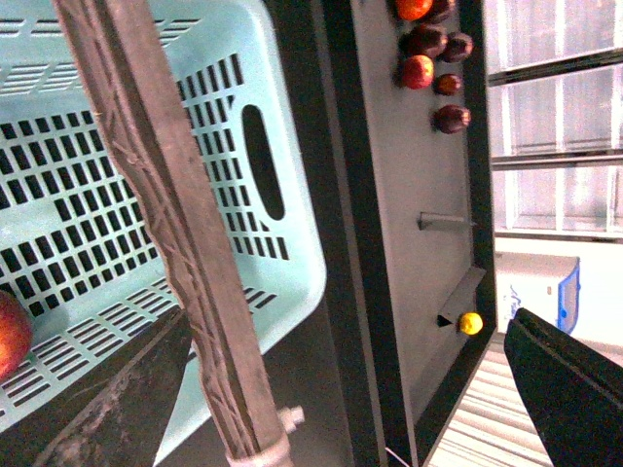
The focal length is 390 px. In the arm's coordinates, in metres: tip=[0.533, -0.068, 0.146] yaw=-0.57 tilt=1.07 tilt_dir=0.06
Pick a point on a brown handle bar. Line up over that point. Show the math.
Brown handle bar: at (175, 233)
Where the gripper would land: (163, 293)
Gap right in the image ≈ 0.001 m
Gap up in the image ≈ 0.022 m
Image right, in the arm's axes = (cos(yaw), sin(yaw)) = (cos(-0.57), sin(-0.57)) = (0.842, -0.540)
Image up, in the arm's axes = (-sin(yaw), cos(yaw)) = (0.540, 0.842)
Move = gap right × image right + gap up × image up = 0.001 × (0.842, -0.540) + 0.022 × (0.540, 0.842) = (0.013, 0.018) m
Goal = tip + move = (0.533, -0.068) + (0.013, 0.018) = (0.546, -0.050) m
Distance to move = √(0.013² + 0.018²) = 0.022 m
Lined up already (within 0.02 m)? 0.022 ≥ 0.02, so no
